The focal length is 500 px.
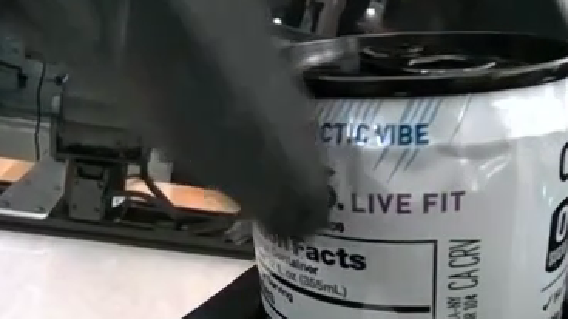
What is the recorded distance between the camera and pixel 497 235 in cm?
5.9

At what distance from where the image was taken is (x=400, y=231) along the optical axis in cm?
6.0

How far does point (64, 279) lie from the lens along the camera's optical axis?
1.486 feet

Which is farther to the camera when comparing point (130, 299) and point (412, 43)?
point (130, 299)

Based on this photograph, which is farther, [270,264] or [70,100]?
[70,100]

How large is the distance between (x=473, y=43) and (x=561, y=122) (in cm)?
3.3

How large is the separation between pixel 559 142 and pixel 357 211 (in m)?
0.027

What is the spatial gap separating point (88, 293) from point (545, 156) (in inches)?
17.67

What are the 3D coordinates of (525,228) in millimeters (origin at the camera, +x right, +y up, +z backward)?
(31, -9, -59)

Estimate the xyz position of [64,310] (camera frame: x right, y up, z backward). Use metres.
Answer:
(-0.176, -0.122, -0.416)

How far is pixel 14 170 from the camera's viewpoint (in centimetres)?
62.0

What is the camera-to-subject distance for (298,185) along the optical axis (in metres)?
0.058

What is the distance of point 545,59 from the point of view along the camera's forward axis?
0.074 metres

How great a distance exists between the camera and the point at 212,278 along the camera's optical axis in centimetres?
50.5

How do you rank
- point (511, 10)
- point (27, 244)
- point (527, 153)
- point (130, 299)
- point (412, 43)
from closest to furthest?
point (527, 153)
point (412, 43)
point (511, 10)
point (130, 299)
point (27, 244)

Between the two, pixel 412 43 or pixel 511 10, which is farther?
pixel 511 10

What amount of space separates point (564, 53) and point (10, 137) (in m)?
3.044

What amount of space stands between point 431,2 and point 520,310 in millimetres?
102

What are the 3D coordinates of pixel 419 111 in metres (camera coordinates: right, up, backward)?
(0.016, 0.005, -0.056)

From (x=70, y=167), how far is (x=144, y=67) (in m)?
0.494

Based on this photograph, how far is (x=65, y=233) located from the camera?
1.692 ft

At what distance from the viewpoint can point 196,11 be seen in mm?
59

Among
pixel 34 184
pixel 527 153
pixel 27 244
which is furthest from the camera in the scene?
pixel 34 184
